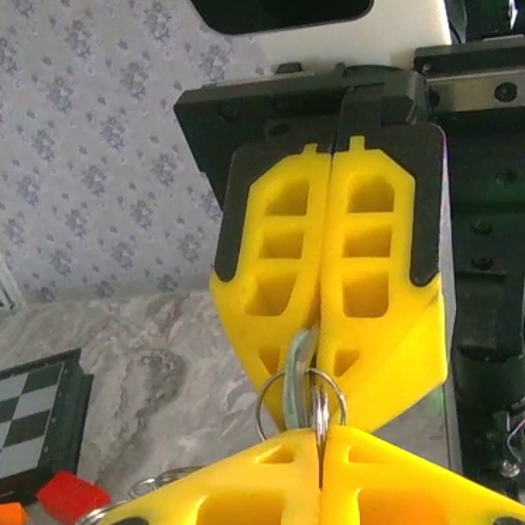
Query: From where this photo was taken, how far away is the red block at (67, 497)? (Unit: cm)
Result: 46.8 centimeters
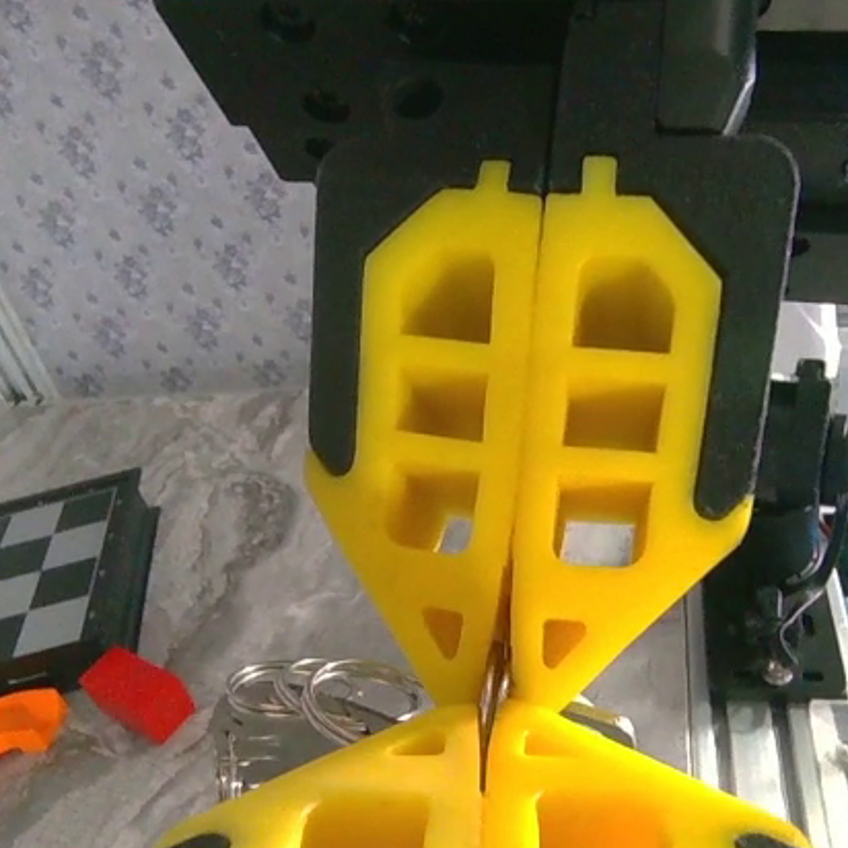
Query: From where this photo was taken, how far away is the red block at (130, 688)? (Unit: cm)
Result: 46.6 centimeters
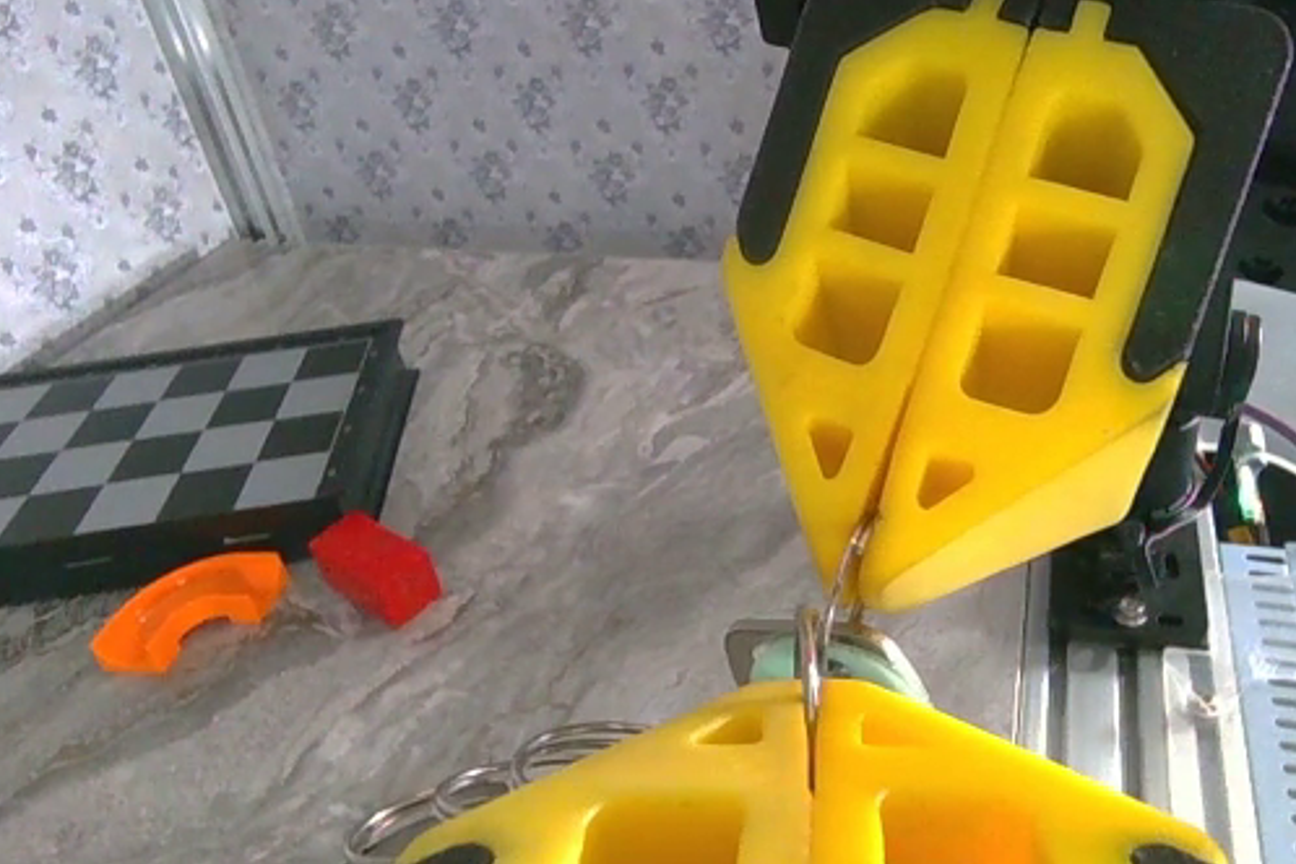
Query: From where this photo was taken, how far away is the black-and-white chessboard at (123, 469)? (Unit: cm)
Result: 55.4 centimeters
